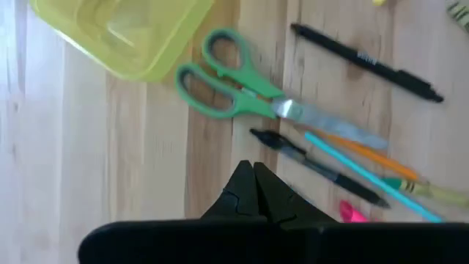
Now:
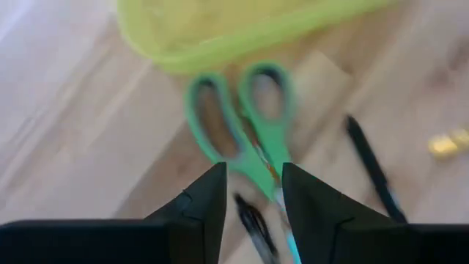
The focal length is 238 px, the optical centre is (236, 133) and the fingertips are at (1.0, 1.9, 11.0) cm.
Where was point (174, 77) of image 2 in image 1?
[162, 82]
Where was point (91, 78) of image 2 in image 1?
[120, 108]
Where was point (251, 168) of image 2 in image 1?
[247, 105]
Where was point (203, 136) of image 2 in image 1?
[207, 108]
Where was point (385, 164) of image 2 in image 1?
[345, 40]
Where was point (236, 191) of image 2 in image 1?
[248, 128]
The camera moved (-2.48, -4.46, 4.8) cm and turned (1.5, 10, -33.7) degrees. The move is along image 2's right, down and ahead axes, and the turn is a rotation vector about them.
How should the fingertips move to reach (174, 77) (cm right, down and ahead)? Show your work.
Same point in image 1: (162, 82)
Lens distortion: small
Without the rotation = (162, 82) rotated by (-1.5, -10, 33.7) degrees = (159, 39)
Parallax in y = 39 − 77 = -38 px
Pixels from centre = 39 − 133 = -94 px
Depth = (focal length × move down − pixels from centre × move ahead) ÷ parallax = (238 × (-4.46) − (-94) × 4.8) ÷ (-38) = (-1061.48 − (-451.2)) ÷ (-38) = -610.28 ÷ (-38) = 16.1 cm
Right of the camera = (x − centre x) × depth ÷ focal length = (174 − 236) × 16.1 ÷ 238 = -4.2 cm
Down from the camera = (y − centre y) × depth ÷ focal length = (77 − 133) × 16.1 ÷ 238 = -3.8 cm
From the fingertips = (right, down, depth) − fingertips = (-4.2, -3.8, 16.1) − (1.0, 1.9, 11.0) = (-5.2, -5.7, 5.1) cm
Would closing now pinch that exact spot? no
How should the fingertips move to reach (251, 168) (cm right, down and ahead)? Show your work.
Same point in image 1: (247, 105)
Lens distortion: small
Without the rotation = (247, 105) rotated by (-1.5, -10, 33.7) degrees = (220, 110)
Parallax in y = 110 − 168 = -58 px
Pixels from centre = 110 − 133 = -23 px
Depth = (focal length × move down − pixels from centre × move ahead) ÷ parallax = (238 × (-4.46) − (-23) × 4.8) ÷ (-58) = (-1061.48 − (-110.4)) ÷ (-58) = -951.08 ÷ (-58) = 16.4 cm
Right of the camera = (x − centre x) × depth ÷ focal length = (251 − 236) × 16.4 ÷ 238 = 1.0 cm
Down from the camera = (y − centre y) × depth ÷ focal length = (168 − 133) × 16.4 ÷ 238 = 2.4 cm
From the fingertips = (right, down, depth) − fingertips = (1.0, 2.4, 16.4) − (1.0, 1.9, 11.0) = (0.0, 0.5, 5.4) cm
Would closing now pinch that exact spot? no
